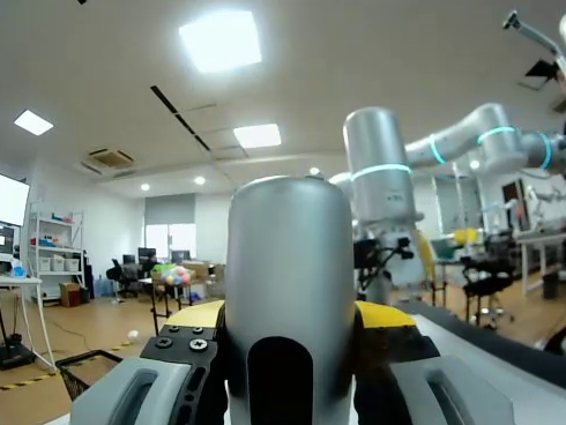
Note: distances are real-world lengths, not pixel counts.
- the spot at 452,150–the spot at 125,23 distance: 2.25 meters
- the spot at 98,166 observed depth: 3.60 meters
- estimated 3D distance, the spot at 103,225 to the spot at 98,166: 1.34 meters
- the spot at 124,196 depth: 4.89 meters
- distance the spot at 124,196 to the spot at 389,252: 6.03 meters
- the spot at 103,225 depth (from camera): 4.22 meters
- camera proximity the spot at 311,150 vs the spot at 125,23: The spot at 125,23
- far object the spot at 452,150 vs the spot at 389,252: The spot at 452,150
